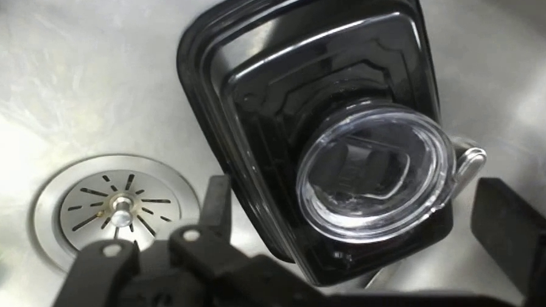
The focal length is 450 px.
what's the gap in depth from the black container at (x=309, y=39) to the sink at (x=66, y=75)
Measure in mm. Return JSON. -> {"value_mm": 37}
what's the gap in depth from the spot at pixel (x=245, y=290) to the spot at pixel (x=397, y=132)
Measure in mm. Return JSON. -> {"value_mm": 161}
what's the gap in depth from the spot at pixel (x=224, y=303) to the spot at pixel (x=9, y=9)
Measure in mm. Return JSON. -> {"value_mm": 131}
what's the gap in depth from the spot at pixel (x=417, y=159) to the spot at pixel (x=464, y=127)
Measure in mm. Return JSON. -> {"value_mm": 62}
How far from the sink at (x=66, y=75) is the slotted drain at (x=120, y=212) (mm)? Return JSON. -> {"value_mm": 104}
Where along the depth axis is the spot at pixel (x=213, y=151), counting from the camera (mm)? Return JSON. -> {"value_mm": 290}
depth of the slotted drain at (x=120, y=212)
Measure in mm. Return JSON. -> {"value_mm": 309}
